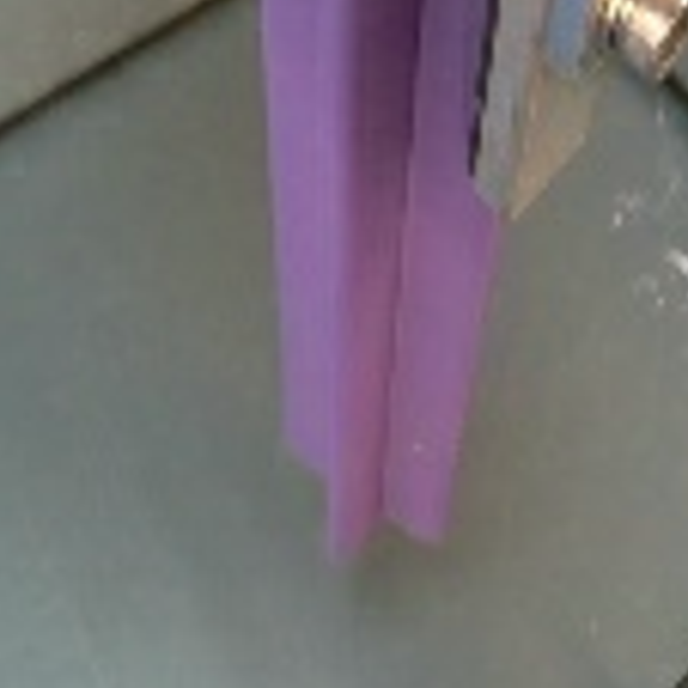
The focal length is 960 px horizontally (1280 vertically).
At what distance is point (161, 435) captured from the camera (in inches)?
11.62

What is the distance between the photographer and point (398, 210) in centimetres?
16.9

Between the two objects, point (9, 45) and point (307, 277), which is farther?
point (9, 45)

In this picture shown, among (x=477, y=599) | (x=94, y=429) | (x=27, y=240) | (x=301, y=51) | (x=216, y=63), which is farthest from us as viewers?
(x=216, y=63)

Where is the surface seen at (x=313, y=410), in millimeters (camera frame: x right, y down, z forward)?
(-7, 11, 219)

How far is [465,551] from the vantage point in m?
0.28

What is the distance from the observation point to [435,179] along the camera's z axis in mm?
162

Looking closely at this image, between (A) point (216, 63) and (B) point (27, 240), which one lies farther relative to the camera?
(A) point (216, 63)

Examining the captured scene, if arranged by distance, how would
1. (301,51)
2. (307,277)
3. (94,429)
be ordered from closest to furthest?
(301,51)
(307,277)
(94,429)

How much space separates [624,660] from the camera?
266 mm

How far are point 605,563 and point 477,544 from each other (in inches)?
1.44

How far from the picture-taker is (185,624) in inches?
10.68

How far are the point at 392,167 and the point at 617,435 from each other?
16.0 cm

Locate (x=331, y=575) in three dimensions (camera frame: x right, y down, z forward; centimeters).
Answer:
(-0.3, 4.9, 27.7)

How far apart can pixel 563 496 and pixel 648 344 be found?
0.05 metres

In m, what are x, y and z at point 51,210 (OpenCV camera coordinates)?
(-0.102, -0.035, 0.331)

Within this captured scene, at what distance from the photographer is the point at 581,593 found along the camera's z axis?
0.899 ft

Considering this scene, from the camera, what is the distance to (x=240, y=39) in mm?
365

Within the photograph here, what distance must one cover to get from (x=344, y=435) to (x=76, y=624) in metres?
0.11

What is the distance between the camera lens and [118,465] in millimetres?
291

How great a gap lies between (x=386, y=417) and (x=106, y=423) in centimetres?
11.8

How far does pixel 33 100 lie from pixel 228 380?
116 mm

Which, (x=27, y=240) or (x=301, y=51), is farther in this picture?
(x=27, y=240)
